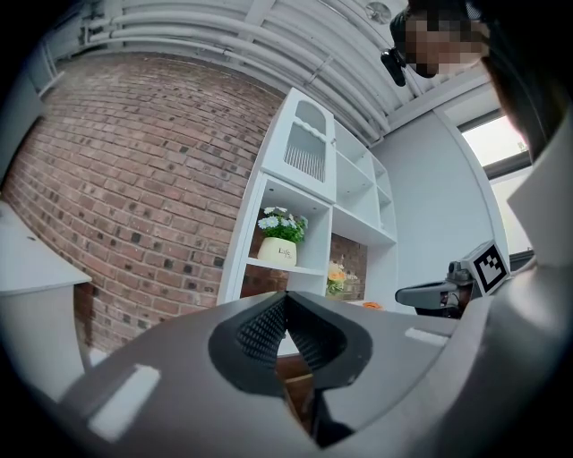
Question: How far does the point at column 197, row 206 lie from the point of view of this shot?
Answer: 54.1cm

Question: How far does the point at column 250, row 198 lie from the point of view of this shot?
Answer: 34.9cm

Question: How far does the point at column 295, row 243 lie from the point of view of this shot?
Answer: 45.5cm

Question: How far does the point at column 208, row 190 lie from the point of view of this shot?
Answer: 57.6cm

